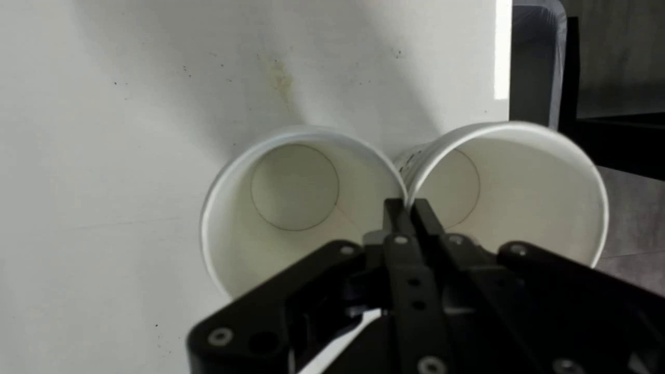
[request] Let me know the depth of the surface at [440, 226].
[reply] The camera is 5.5 inches from the surface at [440, 226].
[request] Estimate the distance between the camera and the surface at [275, 216].
[reply] I'd say 10.8 inches.
[request] What's the depth of the surface at [213, 53] in this frame?
[reply] Somewhere near 10.7 inches.
[request] Compute the depth of the surface at [161, 194] in camera coordinates.
[reply] It's about 11.4 inches away.
[request] What is the distance between the camera and the surface at [478, 29]?
[reply] The surface at [478, 29] sits about 11.3 inches away.
[request] distance from camera to the surface at [411, 93]?
[reply] 11.5 inches, roughly.
[request] From the camera's point of view, is the surface at [4, 73] more than 5 inches away? True or false?
[reply] True.
